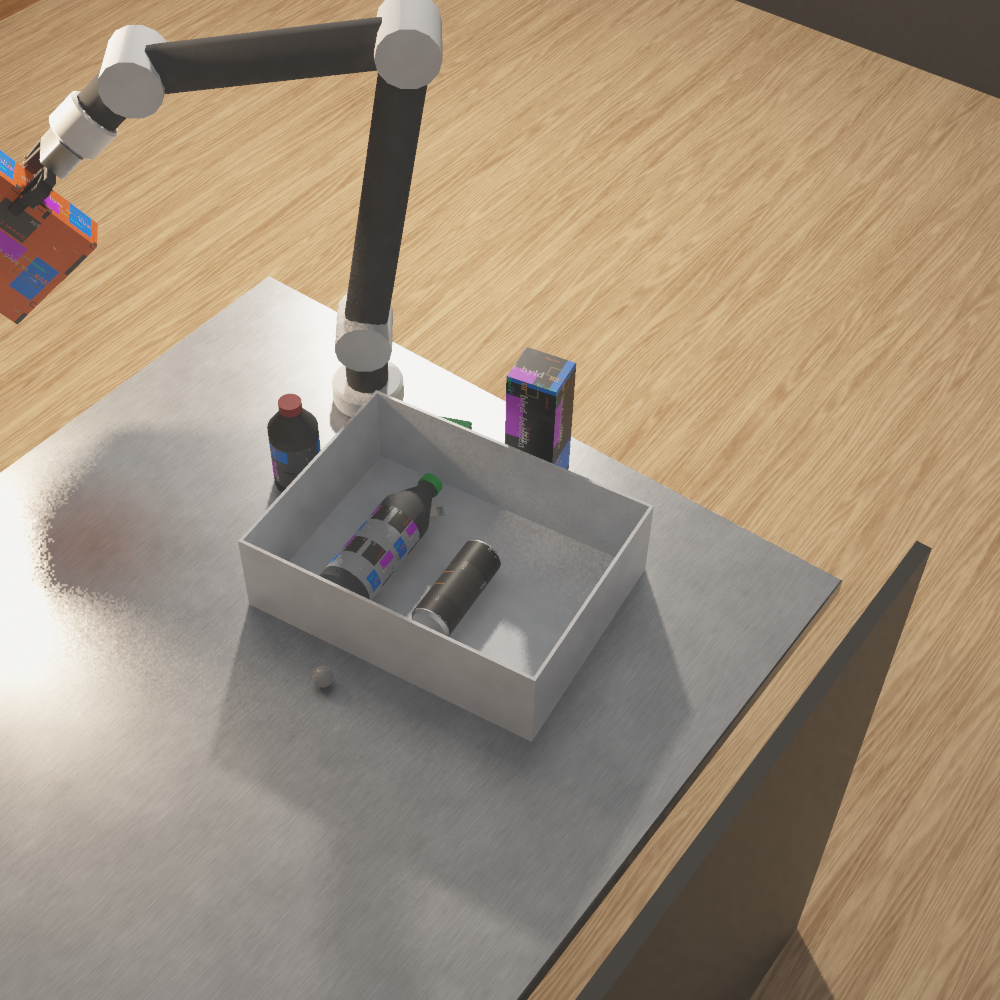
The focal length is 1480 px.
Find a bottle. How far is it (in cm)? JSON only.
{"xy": [292, 440], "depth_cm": 188.4}
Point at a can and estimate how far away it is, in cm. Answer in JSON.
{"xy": [457, 587], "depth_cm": 178.9}
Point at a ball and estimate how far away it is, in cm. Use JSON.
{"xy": [323, 676], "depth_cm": 173.6}
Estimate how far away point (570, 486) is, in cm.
184.5
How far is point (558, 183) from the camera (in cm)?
389.4
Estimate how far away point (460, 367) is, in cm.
340.8
